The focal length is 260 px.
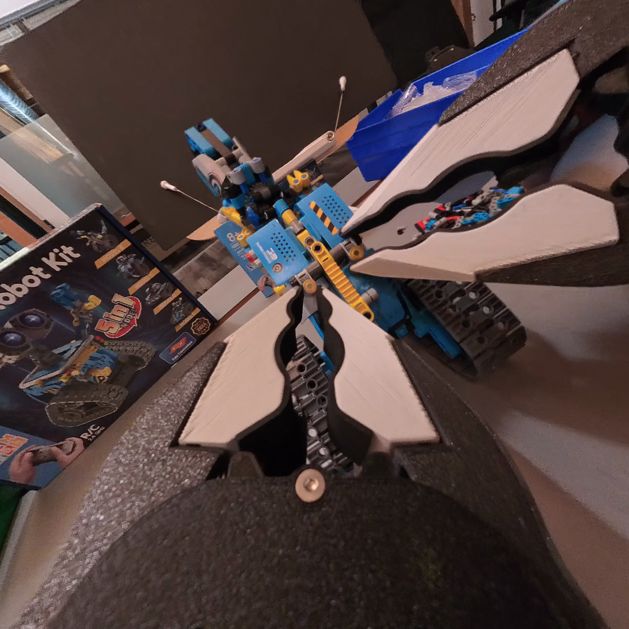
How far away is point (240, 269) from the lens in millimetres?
584

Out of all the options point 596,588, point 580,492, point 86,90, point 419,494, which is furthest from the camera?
point 86,90

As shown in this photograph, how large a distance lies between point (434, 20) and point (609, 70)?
1.609 meters

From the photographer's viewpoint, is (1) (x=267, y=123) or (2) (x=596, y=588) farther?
(1) (x=267, y=123)

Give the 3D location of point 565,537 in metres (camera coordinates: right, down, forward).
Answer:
(0.121, 0.107, 0.127)

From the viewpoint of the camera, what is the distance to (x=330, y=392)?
76 mm

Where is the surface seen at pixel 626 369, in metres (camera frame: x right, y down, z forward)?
(0.187, 0.033, 0.158)

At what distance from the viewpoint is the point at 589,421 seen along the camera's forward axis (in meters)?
0.150

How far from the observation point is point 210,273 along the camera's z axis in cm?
293.3

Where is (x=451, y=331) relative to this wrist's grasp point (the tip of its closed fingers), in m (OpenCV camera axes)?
(0.081, 0.025, 0.004)

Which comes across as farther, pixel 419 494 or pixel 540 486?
pixel 540 486

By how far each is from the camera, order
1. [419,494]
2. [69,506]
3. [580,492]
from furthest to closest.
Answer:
[69,506] → [580,492] → [419,494]

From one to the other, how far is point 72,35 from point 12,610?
62.8 centimetres

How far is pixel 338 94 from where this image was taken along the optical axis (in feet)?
1.288

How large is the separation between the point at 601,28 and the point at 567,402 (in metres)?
0.175

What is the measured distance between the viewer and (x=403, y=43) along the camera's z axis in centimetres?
109.0

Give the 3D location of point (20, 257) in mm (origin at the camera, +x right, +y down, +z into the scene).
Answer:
(-312, -60, 280)

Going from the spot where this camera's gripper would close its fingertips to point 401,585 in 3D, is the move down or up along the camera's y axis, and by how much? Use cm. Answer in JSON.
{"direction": "down", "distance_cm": 5.5}

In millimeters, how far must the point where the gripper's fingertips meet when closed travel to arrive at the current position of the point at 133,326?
334

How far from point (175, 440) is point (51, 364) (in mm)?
389

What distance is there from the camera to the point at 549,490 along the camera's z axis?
139 mm

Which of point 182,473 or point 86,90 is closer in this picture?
point 182,473

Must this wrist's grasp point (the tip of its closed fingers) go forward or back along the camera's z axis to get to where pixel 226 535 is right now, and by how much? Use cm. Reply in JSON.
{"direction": "back", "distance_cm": 10.8}

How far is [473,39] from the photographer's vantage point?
3352 millimetres

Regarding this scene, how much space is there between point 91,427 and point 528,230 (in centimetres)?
51.9

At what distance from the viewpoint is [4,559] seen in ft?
0.985

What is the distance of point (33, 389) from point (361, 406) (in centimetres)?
43.6
